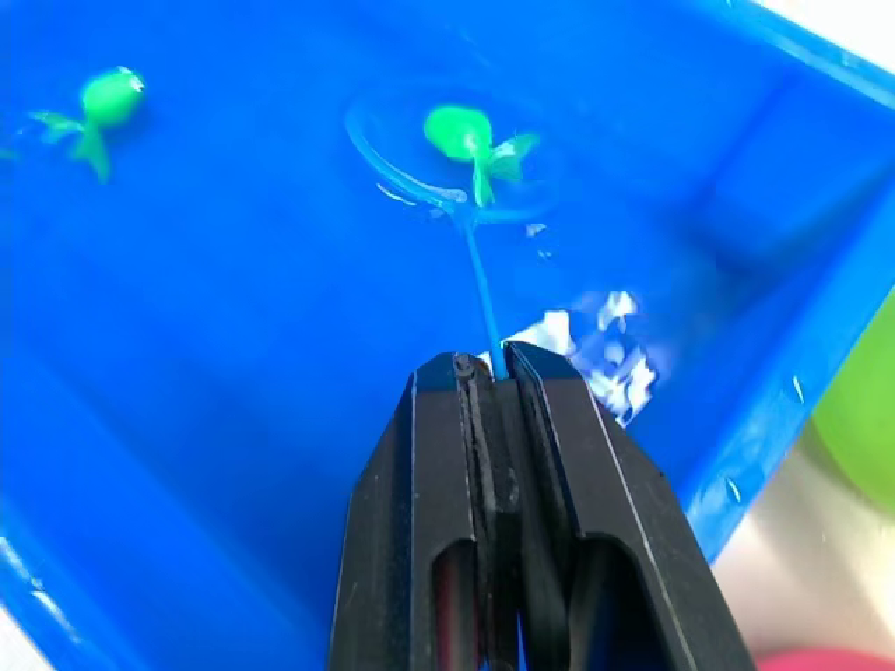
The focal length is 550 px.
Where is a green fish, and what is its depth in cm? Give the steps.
Position in the image: (457, 132)
Endpoints: (459, 106), (515, 181)
Apparent size = √((515 − 459)² + (181 − 106)²) = 94 px
Physical size ≈ 3.2 cm
Distance = focal length × physical size ÷ apparent size = 550 × 3.2 ÷ 94 = 18.7 cm
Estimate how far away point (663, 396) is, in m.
0.164
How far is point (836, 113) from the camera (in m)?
0.135
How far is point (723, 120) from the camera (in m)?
0.157
